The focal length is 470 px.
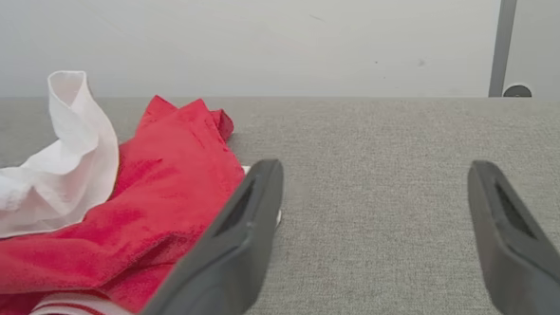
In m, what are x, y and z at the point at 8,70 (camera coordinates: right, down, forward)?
(-0.382, -0.127, 0.731)

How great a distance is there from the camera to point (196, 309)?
0.268 feet

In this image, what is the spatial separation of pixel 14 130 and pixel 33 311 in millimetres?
277

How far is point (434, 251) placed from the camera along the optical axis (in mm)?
262

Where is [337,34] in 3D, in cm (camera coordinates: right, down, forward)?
(7.4, -16.3, 61.2)

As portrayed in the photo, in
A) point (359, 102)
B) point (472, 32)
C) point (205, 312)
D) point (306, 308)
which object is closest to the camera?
point (205, 312)

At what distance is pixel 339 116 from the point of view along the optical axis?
1.325 feet

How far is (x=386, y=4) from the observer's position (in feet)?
1.893

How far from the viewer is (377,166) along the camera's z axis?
332 millimetres

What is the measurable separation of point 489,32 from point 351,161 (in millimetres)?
359

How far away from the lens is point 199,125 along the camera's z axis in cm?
30.3

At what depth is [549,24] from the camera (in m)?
0.553

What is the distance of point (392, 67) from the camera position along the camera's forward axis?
0.624 m

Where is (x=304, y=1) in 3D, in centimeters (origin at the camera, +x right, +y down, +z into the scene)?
(2.9, -20.1, 59.5)

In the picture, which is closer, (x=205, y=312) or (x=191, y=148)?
(x=205, y=312)

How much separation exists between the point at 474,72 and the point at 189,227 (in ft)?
1.669

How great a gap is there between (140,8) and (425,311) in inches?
21.72

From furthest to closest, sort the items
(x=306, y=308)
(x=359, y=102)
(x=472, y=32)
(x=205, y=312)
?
(x=472, y=32) > (x=359, y=102) > (x=306, y=308) > (x=205, y=312)

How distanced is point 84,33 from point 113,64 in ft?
0.177

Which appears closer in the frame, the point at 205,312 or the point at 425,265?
the point at 205,312

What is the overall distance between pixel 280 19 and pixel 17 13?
0.354m

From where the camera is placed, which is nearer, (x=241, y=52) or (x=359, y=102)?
(x=359, y=102)

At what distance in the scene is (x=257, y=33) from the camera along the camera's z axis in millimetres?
631
